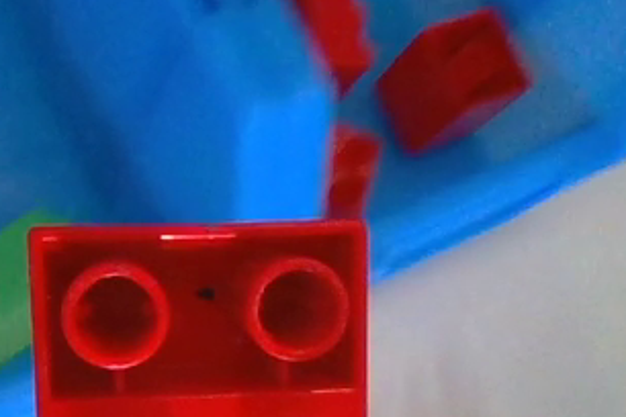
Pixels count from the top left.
For the longest reach from an image edge to the red lego at (459, 72), should the arm enter from the left or right edge? left
Should a person facing the camera turn right to look at the red lego at (459, 72)? no
